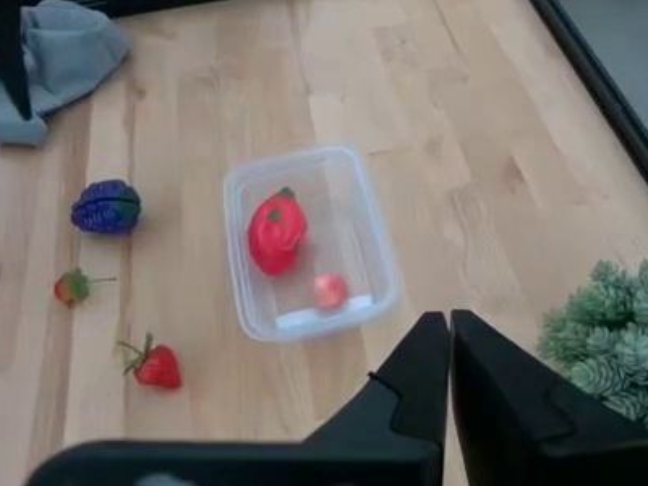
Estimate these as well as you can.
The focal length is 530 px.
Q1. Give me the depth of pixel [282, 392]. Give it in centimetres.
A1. 41.3 centimetres

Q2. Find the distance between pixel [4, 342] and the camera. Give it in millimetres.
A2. 471 millimetres

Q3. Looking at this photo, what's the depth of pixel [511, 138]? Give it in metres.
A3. 0.517 metres

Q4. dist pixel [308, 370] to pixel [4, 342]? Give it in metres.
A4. 0.258 metres

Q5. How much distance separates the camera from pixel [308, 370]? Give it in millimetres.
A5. 420 millimetres

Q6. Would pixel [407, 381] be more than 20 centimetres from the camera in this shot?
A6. no

